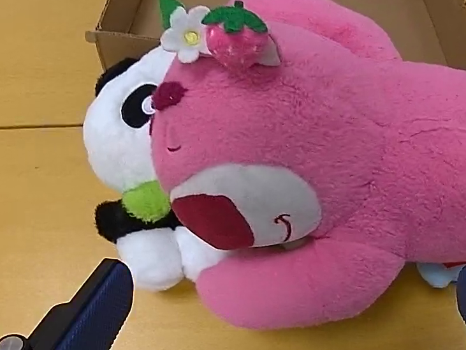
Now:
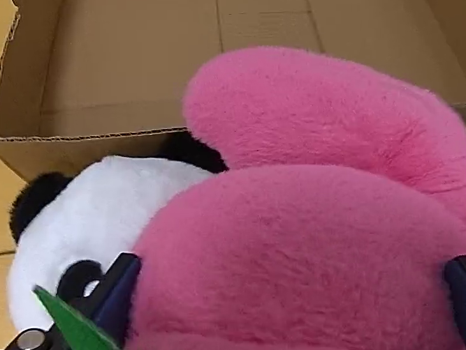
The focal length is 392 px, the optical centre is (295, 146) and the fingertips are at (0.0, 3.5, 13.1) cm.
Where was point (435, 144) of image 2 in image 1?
[362, 38]
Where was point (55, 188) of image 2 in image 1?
[133, 61]
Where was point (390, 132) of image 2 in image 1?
[336, 27]
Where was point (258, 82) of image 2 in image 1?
out of view
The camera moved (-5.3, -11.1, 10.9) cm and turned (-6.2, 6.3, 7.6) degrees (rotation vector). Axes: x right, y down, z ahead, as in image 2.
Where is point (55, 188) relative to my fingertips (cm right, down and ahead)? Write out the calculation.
Same point in image 1: (133, 61)
Lens distortion: too large to triangulate
Depth ≈ 19.9 cm
Right of the camera ≈ -14.1 cm
Down from the camera ≈ 2.5 cm
Offset = (right, down, depth) - fingertips = (-14.1, 2.5, 19.9) - (0.0, 3.5, 13.1) = (-14.1, -1.0, 6.8) cm
Is that point where the fingertips would close? no
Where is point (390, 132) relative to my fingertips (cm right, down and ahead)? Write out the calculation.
Same point in image 1: (336, 27)
Lens distortion: small
With the camera's turn undone = (336, 27) rotated by (6.2, -6.3, -7.6) degrees = (274, -22)
Shift in y = -22 - 132 = -154 px
Pixels from centre = -22 - 146 = -168 px
Depth = (focal length · move down - pixels from centre · move ahead) / shift = (392 · (-11.1) - (-168) · 10.9) / (-154) = (-4351.2 - (-1831.2)) / (-154) = -2520 / (-154) = 16.4 cm
Right of the camera = (x - centre x) · depth / focal length = (390 - 295) · 16.4 / 392 = 4.0 cm
Down from the camera = (y - centre y) · depth / focal length = (132 - 146) · 16.4 / 392 = -0.6 cm
Offset = (right, down, depth) - fingertips = (4.0, -0.6, 16.4) - (0.0, 3.5, 13.1) = (4.0, -4.1, 3.3) cm
Is that point where the fingertips would close? no
